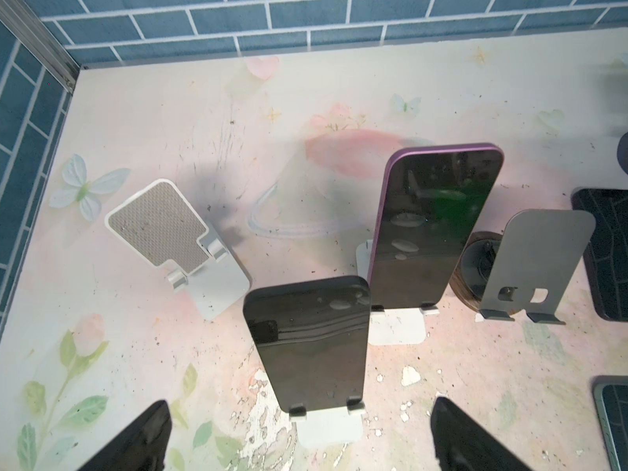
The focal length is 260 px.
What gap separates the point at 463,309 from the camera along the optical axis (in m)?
0.30

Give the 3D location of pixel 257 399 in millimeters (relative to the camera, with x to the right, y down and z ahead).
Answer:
(-61, 165, 270)

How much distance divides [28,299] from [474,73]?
679mm

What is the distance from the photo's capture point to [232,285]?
1.003 ft

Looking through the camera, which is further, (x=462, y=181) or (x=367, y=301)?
(x=462, y=181)

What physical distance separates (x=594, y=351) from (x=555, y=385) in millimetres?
56

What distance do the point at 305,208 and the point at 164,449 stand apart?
284mm

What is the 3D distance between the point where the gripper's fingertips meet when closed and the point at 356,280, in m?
0.07

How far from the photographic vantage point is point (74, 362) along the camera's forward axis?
285 millimetres

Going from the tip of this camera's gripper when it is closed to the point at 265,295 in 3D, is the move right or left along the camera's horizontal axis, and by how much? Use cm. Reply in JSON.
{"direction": "left", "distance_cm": 2.1}

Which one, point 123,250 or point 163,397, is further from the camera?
point 123,250

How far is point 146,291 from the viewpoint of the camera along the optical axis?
31.2cm

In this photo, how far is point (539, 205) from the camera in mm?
345

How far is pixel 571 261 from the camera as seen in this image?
0.24m

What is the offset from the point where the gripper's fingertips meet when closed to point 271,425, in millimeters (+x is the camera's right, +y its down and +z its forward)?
(-40, 129, 170)

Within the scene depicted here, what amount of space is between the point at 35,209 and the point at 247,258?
387 mm

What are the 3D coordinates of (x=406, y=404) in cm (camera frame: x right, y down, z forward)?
(9.5, 16.4, 26.8)

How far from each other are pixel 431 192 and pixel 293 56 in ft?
1.23

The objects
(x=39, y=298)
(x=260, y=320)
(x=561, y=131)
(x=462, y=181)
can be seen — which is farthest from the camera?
(x=561, y=131)

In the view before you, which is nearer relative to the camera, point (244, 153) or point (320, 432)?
point (320, 432)

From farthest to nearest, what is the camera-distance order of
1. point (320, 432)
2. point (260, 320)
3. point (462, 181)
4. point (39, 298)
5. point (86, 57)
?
point (86, 57)
point (39, 298)
point (320, 432)
point (462, 181)
point (260, 320)

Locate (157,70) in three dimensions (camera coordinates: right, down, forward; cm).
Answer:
(-26.0, -25.4, 44.0)

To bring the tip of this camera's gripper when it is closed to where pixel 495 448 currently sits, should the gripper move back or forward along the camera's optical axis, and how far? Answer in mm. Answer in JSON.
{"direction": "back", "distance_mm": 24}

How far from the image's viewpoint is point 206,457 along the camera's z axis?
0.827ft

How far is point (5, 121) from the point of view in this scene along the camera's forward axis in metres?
0.38

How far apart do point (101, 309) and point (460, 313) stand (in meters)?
0.42

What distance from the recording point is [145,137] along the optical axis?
15.48 inches
